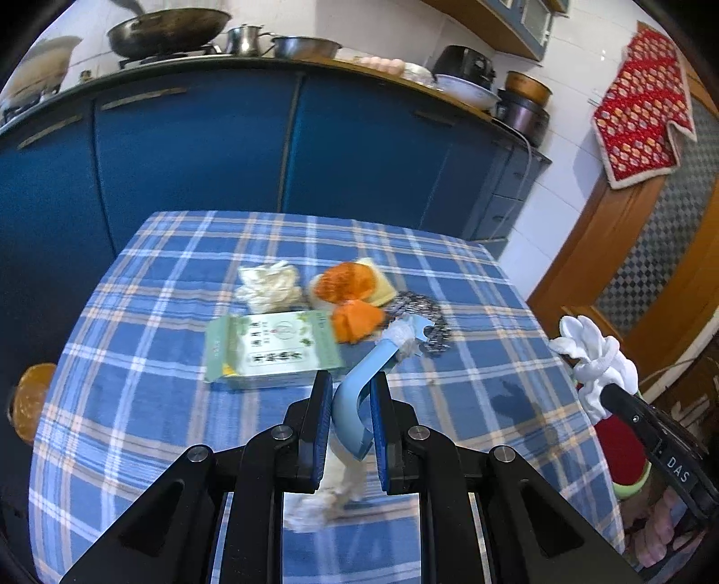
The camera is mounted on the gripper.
Query: which is deeper the point at <231, 218> or the point at <306, 273>
Result: The point at <231, 218>.
Query: Estimate how far the point at <441, 94> lies from the point at <454, 342> in the physical scene. (Unit: millimetres)
Result: 636 mm.
Query: What is the depth value of the point at <454, 342> (millimetres)?
Result: 271 mm.
Query: the depth at the point at <167, 138> (millimetres)?
Result: 331 mm.
Query: From where this photo was taken, how far away is the point at <441, 94> (millimetres)?
Result: 521 mm.
